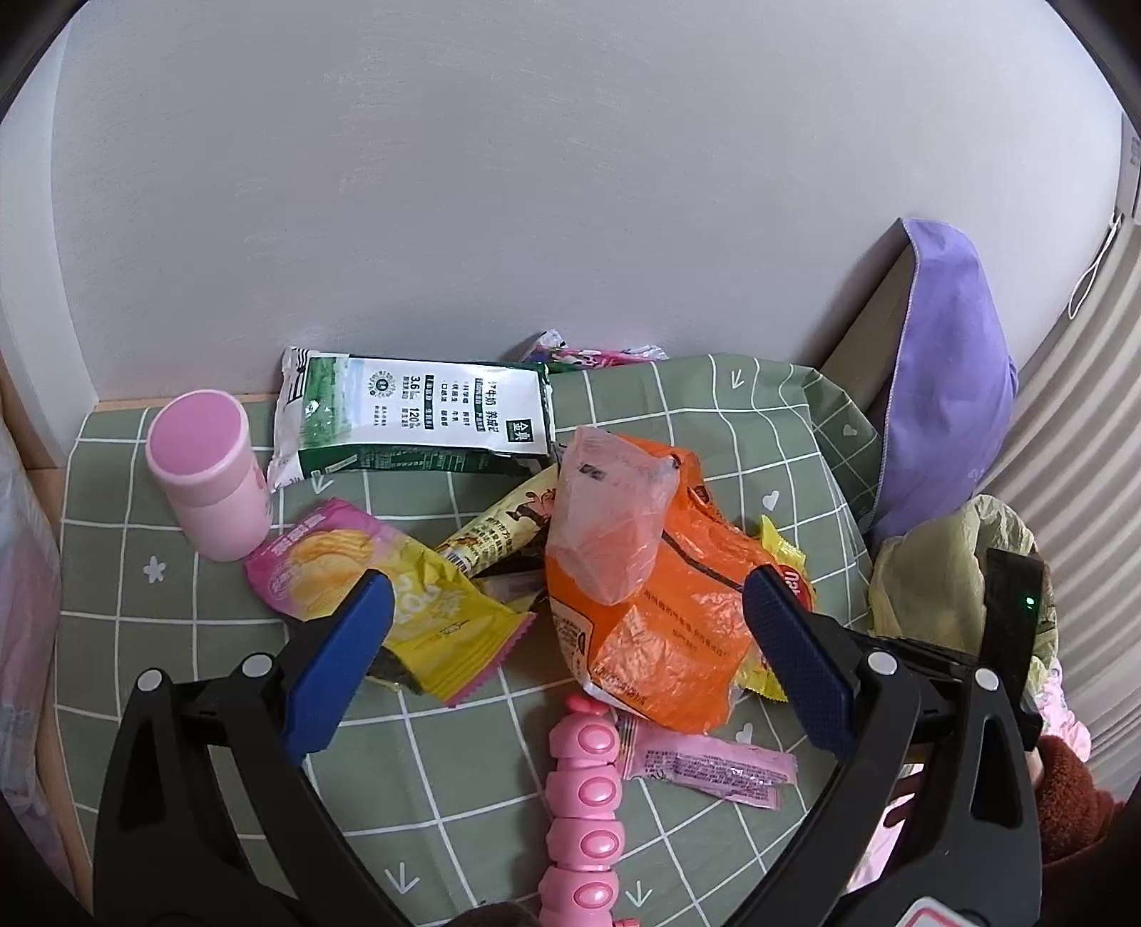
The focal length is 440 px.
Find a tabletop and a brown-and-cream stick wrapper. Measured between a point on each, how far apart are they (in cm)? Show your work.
Tabletop: at (215, 642), depth ≈ 13.6 cm
Brown-and-cream stick wrapper: at (500, 528), depth ≈ 18.8 cm
Difference in the image plane ≈ 13.7 cm
Depth difference = 18.8 - 13.6 = 5.2 cm
Total distance = √(difference in the image plane² + depth difference²) = √(13.7² + 5.2²) = 14.7 cm
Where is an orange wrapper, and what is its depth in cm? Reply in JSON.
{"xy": [664, 628], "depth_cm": 16.6}
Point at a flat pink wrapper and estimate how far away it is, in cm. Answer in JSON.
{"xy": [714, 767], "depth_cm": 16.5}
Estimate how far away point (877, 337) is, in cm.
32.6
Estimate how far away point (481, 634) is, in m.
0.136
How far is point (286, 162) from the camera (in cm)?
13.1
